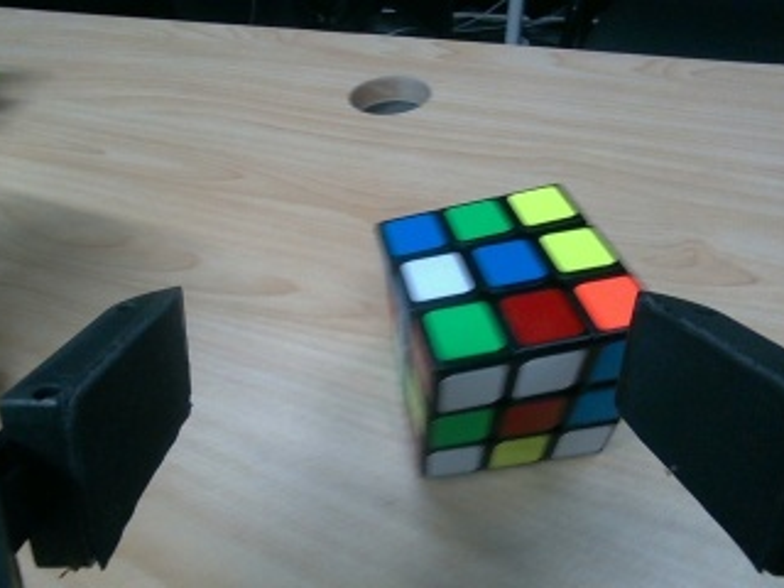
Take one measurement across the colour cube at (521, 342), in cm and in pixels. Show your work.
True size ≈ 7.6 cm
Opposite edges: (498, 196), (540, 460)
Size in pixels = √((540 − 498)² + (460 − 196)²) = 267 px
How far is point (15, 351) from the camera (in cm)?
21.0
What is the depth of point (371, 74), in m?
0.344
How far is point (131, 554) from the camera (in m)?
0.151
